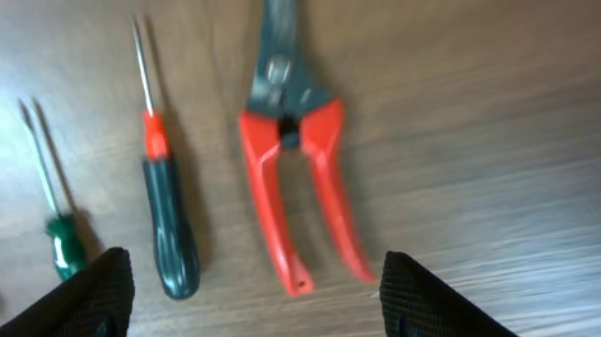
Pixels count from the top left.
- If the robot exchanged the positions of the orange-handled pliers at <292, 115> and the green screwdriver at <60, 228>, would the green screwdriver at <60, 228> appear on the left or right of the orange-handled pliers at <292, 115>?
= right
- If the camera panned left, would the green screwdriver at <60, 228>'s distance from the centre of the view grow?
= no
